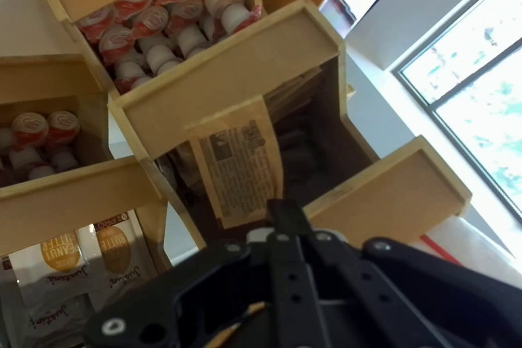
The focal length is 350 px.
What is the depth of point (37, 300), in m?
0.305
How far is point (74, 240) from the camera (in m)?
0.313
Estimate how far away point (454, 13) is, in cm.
212.8
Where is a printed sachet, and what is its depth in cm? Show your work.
Pixel: (240, 164)
Edge pixels: (201, 178), (279, 150)
Apparent size = √((279 − 201)² + (178 − 150)²) = 83 px
Actual size ≈ 4.2 cm
Distance from the camera = focal length × actual size / apparent size = 350 × 4.2 / 83 = 17.7 cm
